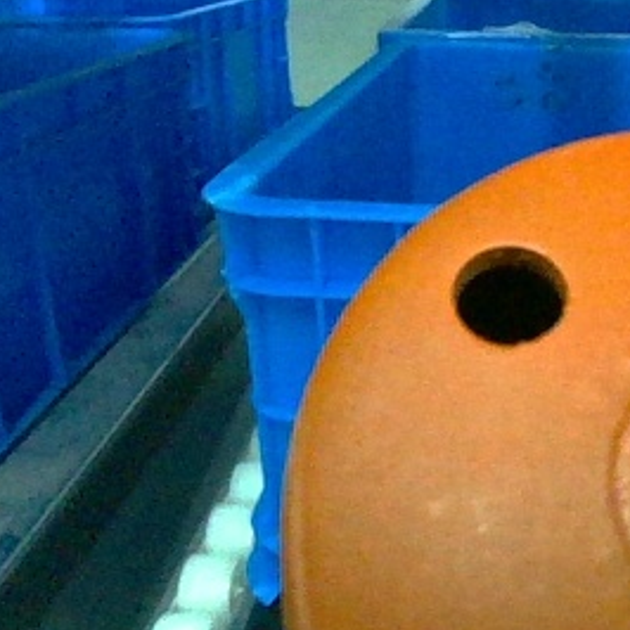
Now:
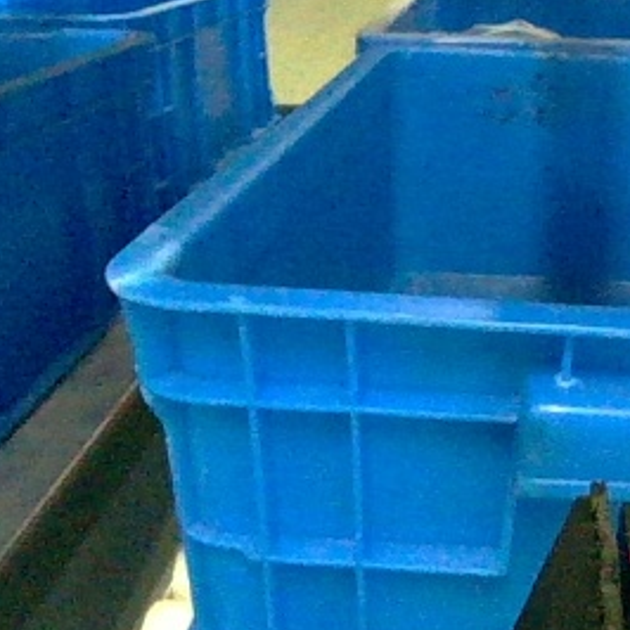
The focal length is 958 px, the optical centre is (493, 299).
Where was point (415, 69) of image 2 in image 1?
[432, 61]
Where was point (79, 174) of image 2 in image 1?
[133, 154]
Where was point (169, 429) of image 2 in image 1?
[249, 322]
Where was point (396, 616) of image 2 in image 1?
hidden
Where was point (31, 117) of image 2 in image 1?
[96, 100]
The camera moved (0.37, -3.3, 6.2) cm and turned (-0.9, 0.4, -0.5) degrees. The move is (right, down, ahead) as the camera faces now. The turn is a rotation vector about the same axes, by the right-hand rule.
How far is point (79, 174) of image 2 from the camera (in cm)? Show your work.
Match in image 1: (133, 154)
Lens distortion: small
With the camera's turn undone = (133, 154) rotated by (0.9, -0.4, 0.5) degrees = (126, 135)
Parallax in x = 126 - 79 = 47 px
Pixels from centre = 126 - 493 = -367 px
Depth = (focal length * move right - pixels from centre * move ahead) / parallax = (958 * 0.37 - (-367) * 6.2) / 47 = (354.46 - (-2275.4)) / 47 = 2629.86 / 47 = 56.0 cm
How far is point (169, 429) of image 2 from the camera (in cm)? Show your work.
Match in image 1: (249, 322)
Lens distortion: small
With the camera's turn undone = (249, 322) rotated by (0.9, -0.4, 0.5) degrees = (242, 305)
Parallax in y = 305 - 429 = -124 px
Pixels from centre = 305 - 299 = 6 px
Depth = (focal length * move down - pixels from centre * move ahead) / parallax = (958 * (-3.3) - 6 * 6.2) / (-124) = (-3161.4 - 37.2) / (-124) = -3198.6 / (-124) = 25.8 cm
